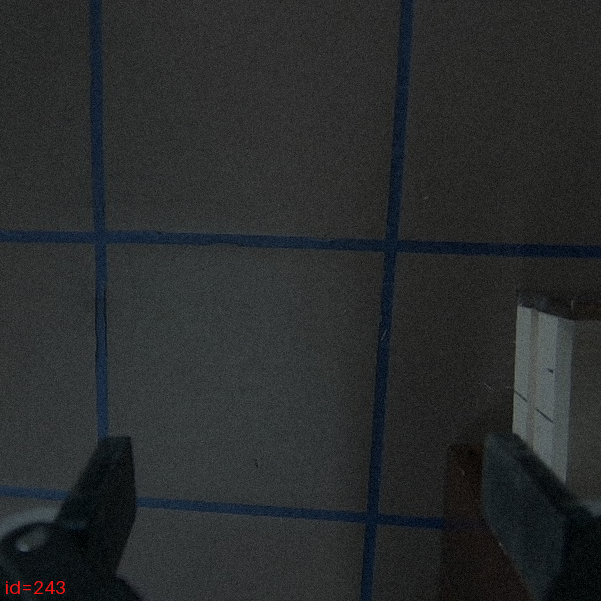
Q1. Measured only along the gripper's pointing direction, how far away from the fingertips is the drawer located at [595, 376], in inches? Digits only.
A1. 7.4

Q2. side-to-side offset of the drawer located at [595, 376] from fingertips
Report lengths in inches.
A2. right: 7.1

